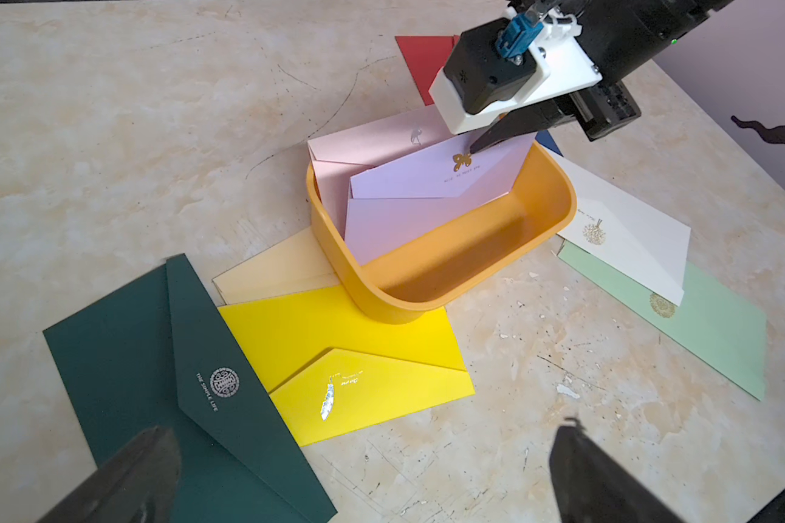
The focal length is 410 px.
forward distance from the fingertips along the approach axis to the storage box @ (460, 263)	11 in
depth to the pink envelope @ (366, 144)	14 in
the storage box @ (460, 263) L/R of the jaws	Right
end effector tip to the dark green envelope @ (146, 376) distance	10 in
